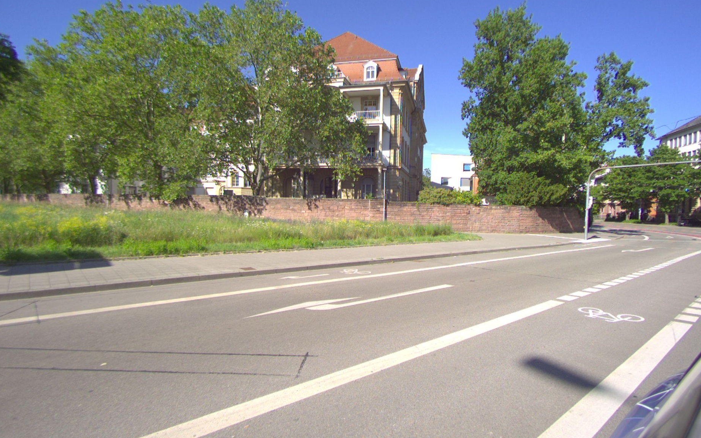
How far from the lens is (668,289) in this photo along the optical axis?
26.9 feet

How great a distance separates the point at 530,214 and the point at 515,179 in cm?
403

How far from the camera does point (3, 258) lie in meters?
8.77

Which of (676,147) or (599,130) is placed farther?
(676,147)

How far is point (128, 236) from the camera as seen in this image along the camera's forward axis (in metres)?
11.9

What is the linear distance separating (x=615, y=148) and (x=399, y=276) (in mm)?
31670

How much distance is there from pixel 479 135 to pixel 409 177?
40.8 feet

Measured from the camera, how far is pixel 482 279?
9153mm

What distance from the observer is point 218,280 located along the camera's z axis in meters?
8.64

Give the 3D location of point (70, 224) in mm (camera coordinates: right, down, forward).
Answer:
(-8033, 155, 10701)

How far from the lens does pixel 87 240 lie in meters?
11.1

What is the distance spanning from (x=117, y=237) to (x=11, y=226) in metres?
2.46

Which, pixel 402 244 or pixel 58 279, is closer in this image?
pixel 58 279

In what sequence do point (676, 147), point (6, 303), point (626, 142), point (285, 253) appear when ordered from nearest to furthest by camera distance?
point (6, 303)
point (285, 253)
point (626, 142)
point (676, 147)

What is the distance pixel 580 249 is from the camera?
1823 centimetres

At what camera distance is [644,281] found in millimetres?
9232

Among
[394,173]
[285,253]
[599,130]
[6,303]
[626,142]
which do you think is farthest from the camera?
[394,173]

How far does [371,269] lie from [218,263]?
4.22 meters

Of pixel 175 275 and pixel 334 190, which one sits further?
pixel 334 190

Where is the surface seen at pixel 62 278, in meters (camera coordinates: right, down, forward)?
(-5.89, 1.18, 7.63)

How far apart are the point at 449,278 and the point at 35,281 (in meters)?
8.83

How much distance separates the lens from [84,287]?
721 cm

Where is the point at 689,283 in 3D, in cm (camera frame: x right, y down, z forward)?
(803, 148, 899)
